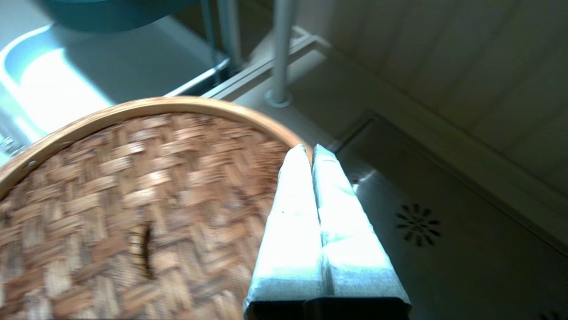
The surface at (197, 122) sits 0.271 m from the camera.
Measured from the camera, the surface at (147, 102) is 0.264 m away.
The range from the camera to the surface at (29, 174) is 0.226 m.
As the crow flies, the surface at (147, 102) to the surface at (197, 122) is 0.048 m.
